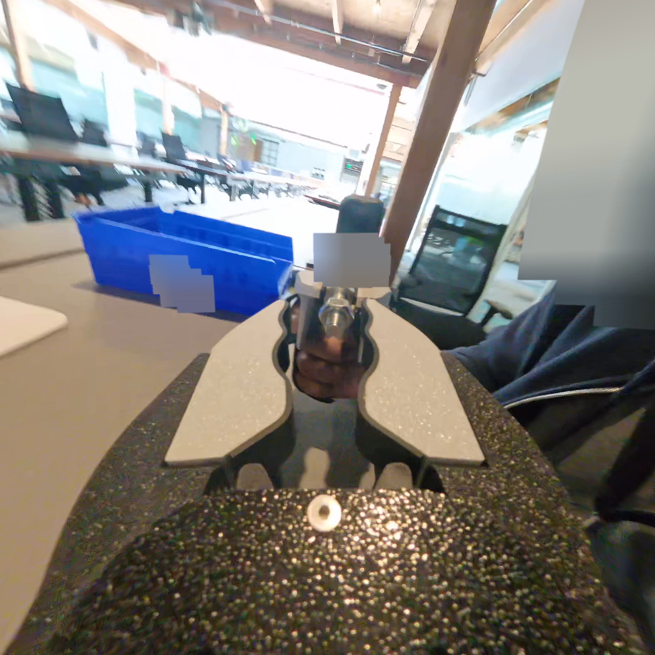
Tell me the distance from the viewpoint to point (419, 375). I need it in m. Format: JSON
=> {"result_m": 0.084}
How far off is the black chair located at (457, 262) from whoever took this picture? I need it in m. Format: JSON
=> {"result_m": 1.630}
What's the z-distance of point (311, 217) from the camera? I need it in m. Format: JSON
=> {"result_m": 1.789}
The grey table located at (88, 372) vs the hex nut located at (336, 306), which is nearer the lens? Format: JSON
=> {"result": "hex nut"}
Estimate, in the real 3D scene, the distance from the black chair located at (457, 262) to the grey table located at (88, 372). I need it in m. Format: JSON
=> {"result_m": 1.744}
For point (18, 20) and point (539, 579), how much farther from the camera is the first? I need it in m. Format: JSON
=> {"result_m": 3.878}
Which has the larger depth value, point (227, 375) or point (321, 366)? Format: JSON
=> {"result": "point (321, 366)"}
